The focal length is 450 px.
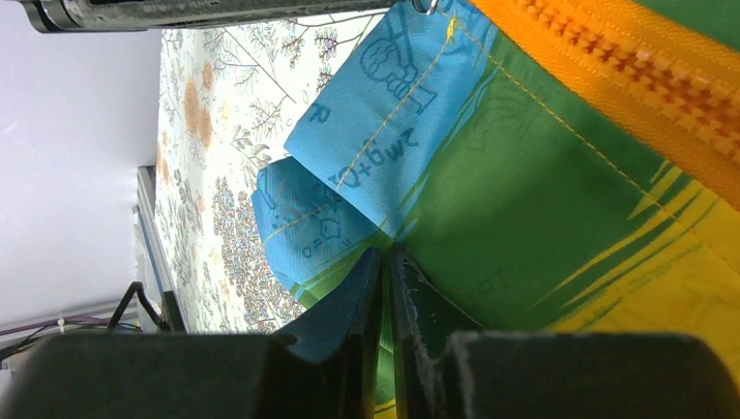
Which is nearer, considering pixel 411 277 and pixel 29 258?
pixel 411 277

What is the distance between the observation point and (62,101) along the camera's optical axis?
0.524m

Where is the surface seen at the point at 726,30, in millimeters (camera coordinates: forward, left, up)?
(67, -56, 28)

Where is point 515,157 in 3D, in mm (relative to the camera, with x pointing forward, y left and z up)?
(103, -34, 12)

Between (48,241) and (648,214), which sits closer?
(648,214)

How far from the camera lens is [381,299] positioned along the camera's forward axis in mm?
125

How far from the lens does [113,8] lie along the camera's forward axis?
0.100 m

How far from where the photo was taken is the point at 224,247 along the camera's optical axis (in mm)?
329

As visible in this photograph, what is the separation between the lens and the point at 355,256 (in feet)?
0.483

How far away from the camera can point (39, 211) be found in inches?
23.74

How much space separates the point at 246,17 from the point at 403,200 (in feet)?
0.211

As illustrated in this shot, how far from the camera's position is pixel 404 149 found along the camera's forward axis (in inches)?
5.09

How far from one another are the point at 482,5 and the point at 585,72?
3.3 cm

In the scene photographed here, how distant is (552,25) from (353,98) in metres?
0.060

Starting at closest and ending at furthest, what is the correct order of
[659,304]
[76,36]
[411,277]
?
[659,304], [411,277], [76,36]

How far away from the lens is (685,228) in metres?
0.078

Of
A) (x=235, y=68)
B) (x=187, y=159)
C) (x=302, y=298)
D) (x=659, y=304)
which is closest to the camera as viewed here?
(x=659, y=304)

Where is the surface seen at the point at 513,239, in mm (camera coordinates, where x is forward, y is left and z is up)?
(106, -34, -7)

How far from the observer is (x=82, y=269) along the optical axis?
27.59 inches

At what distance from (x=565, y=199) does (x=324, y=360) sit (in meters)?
0.066

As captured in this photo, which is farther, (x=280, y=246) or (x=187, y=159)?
(x=187, y=159)

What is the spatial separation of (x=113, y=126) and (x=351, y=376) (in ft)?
1.982

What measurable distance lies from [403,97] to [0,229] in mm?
675
